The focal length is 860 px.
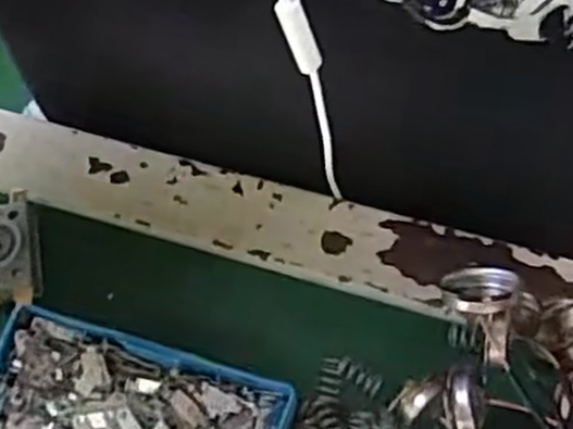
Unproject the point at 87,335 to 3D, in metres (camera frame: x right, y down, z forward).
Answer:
(-0.077, 0.047, 0.333)

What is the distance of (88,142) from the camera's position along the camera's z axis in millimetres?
388

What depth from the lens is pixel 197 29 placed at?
0.359 metres

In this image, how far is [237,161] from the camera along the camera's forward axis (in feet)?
1.293

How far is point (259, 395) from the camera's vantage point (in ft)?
1.077

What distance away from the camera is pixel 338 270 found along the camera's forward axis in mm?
362

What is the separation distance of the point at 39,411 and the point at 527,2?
0.743 feet

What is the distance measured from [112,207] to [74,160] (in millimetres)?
30

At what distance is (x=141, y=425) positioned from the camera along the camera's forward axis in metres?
0.329

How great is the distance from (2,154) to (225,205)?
4.13 inches

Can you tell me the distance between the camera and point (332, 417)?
330mm

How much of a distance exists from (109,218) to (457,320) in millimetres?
154

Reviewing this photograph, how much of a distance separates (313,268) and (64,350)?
4.18 inches

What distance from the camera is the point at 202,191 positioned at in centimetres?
37.7

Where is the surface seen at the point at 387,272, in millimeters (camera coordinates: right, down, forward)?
(42, 24, 361)

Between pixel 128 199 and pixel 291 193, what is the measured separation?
0.072 m

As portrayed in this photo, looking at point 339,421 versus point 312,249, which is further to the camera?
point 312,249

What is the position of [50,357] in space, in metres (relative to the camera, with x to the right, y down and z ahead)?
(-0.091, 0.055, 0.329)

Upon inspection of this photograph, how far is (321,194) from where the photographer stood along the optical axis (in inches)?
14.76

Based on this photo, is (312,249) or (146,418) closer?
(146,418)
